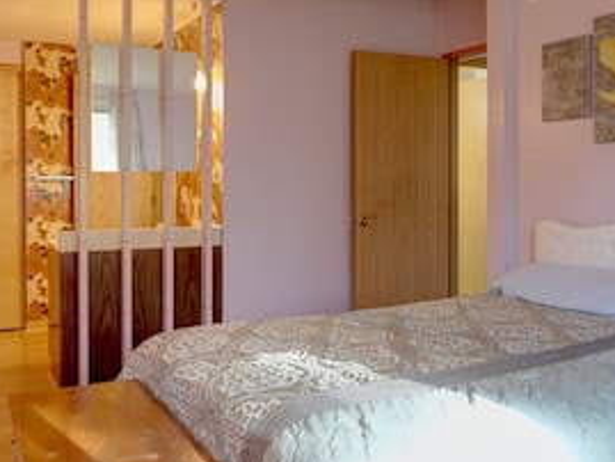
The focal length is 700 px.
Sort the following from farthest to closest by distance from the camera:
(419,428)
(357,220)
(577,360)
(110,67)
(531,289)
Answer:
(357,220), (110,67), (531,289), (577,360), (419,428)

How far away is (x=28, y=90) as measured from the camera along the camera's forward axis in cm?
560

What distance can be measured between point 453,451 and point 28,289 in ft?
16.3

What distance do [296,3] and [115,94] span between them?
4.38 ft

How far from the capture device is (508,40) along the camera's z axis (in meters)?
3.90

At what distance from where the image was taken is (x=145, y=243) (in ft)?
13.2

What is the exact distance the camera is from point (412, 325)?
2682 mm

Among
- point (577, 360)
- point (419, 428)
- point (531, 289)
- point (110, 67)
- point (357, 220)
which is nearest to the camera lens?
point (419, 428)

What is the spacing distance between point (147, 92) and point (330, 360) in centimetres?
245

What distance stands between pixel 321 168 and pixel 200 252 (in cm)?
100

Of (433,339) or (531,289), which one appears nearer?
(433,339)

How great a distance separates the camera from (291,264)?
455cm

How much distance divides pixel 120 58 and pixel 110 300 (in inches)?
54.1

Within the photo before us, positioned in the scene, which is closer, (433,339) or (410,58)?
(433,339)

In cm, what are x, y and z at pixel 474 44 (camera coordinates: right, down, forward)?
(114, -128, 470)

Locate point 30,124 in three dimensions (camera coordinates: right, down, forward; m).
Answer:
(-2.27, -0.88, 5.65)

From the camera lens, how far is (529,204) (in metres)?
3.88

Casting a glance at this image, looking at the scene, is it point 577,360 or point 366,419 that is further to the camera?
point 577,360

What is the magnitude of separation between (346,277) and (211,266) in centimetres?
99

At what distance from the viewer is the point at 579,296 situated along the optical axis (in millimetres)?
2988

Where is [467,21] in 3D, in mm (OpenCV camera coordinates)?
(1108, -1457, 4744)

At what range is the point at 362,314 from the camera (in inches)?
115

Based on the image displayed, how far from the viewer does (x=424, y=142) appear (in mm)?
4848
